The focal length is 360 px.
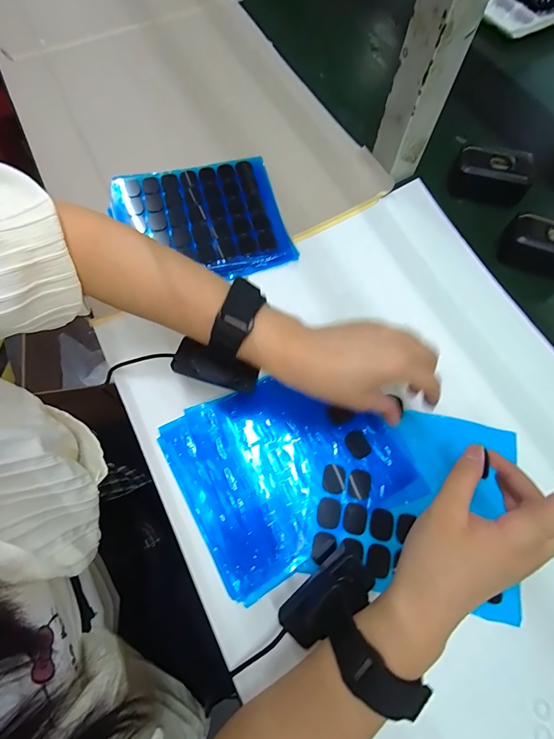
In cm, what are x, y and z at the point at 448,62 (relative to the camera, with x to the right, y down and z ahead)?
(14.8, -26.5, 31.2)

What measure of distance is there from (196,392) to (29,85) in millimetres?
611

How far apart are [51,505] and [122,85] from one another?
693 millimetres

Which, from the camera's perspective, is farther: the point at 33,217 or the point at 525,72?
the point at 525,72

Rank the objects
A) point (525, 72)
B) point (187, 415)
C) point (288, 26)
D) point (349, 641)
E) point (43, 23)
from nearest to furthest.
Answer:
1. point (349, 641)
2. point (187, 415)
3. point (525, 72)
4. point (43, 23)
5. point (288, 26)

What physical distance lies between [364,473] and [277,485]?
77 mm

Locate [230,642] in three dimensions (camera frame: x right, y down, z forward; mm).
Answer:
(-36, 210, 278)

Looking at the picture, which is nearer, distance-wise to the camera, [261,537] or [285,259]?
[261,537]

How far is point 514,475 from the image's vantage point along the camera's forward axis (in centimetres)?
24.2

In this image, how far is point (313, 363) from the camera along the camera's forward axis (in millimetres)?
246

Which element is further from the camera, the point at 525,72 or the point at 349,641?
the point at 525,72

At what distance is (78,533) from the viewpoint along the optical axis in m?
0.272

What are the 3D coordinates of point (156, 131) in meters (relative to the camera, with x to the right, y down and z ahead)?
(-0.235, -0.465, 0.707)

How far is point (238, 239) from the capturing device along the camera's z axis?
399mm

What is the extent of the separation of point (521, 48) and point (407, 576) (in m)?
0.773

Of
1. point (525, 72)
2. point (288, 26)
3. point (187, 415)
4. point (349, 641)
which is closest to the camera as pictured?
point (349, 641)

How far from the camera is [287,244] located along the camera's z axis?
0.395 m

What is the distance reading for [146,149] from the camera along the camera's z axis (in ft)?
2.407

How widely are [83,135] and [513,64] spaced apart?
0.741 metres

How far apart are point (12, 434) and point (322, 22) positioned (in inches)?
42.80

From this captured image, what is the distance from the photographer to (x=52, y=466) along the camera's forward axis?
0.243m

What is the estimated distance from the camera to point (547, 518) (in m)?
0.187

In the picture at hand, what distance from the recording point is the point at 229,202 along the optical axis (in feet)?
1.379
